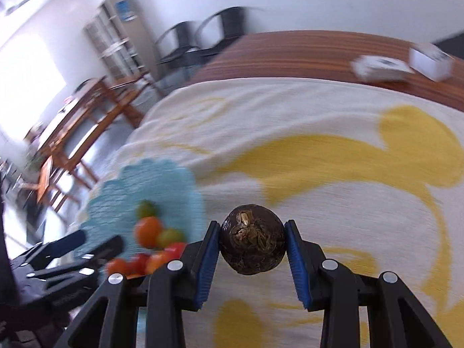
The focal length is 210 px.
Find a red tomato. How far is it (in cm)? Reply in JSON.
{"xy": [138, 263], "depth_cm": 19.0}
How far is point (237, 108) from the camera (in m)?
0.346
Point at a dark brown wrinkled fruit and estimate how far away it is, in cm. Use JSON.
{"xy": [251, 237], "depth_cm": 10.4}
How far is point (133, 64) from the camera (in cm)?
278.7
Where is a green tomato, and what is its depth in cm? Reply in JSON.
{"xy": [170, 235], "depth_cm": 19.9}
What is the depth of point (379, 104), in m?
0.263
